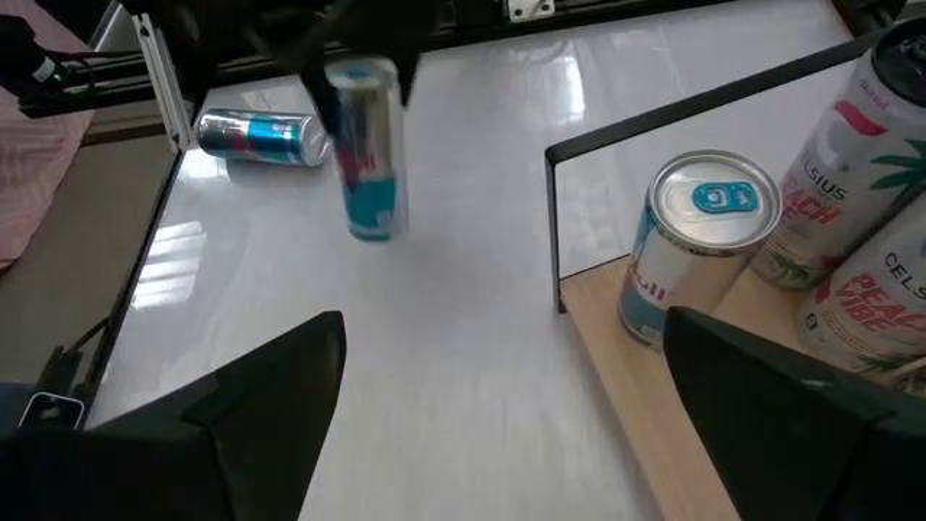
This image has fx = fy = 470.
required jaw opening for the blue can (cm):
5.3
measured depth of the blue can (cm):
19.2
